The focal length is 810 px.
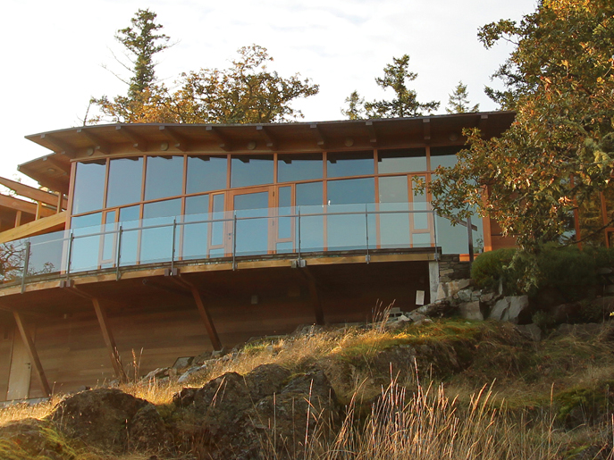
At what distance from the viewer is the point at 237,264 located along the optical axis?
50.4 ft

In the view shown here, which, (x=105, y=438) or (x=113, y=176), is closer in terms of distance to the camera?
(x=105, y=438)

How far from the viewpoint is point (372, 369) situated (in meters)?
9.35

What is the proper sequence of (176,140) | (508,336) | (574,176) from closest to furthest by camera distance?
(574,176), (508,336), (176,140)

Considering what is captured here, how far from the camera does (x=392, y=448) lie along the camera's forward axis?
203 inches

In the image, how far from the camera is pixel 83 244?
16.5 m

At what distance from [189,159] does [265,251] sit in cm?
350

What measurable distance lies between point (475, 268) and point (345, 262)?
2.53 metres

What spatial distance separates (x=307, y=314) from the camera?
16670 mm

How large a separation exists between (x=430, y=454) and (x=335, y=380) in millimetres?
4028

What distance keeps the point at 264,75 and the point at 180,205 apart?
11.5 metres

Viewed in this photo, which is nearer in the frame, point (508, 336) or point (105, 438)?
point (105, 438)

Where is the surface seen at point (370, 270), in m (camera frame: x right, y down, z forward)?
(1.27, 0.78, 15.83)

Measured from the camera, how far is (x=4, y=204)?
22858 mm

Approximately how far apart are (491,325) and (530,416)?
12.6 ft

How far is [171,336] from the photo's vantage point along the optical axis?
17.6 m

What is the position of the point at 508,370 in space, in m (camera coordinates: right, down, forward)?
(2.61, 1.80, 10.26)

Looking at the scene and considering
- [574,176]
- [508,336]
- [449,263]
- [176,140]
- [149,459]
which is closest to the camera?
[149,459]

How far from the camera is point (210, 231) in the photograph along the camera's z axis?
51.6 ft

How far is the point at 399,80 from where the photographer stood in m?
29.2

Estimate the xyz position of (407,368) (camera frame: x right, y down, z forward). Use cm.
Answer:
(119, 162, 950)

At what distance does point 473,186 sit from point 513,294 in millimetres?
2821

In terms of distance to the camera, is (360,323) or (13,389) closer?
(360,323)
